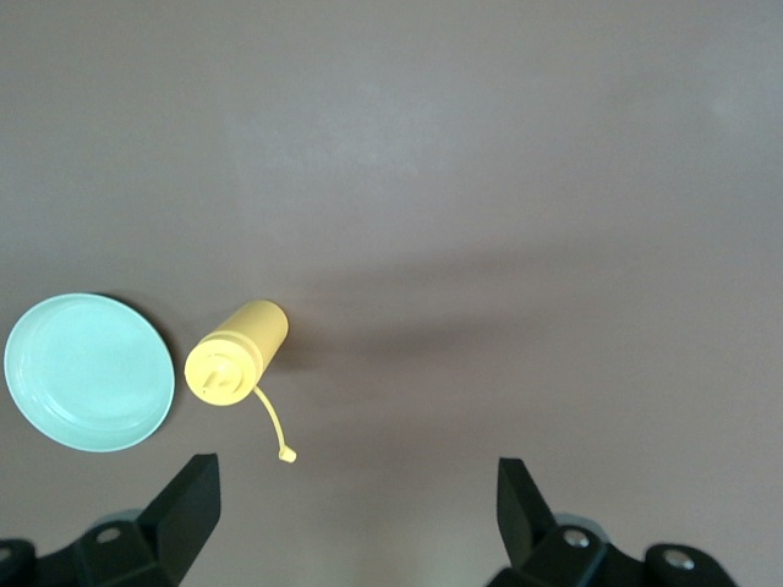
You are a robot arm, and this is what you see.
| the yellow squeeze bottle near (226, 363) side relative to gripper (left/right) | Left |
| the yellow squeeze bottle near (226, 363) offset from the fingertips along pointing direction | 24.3 cm |
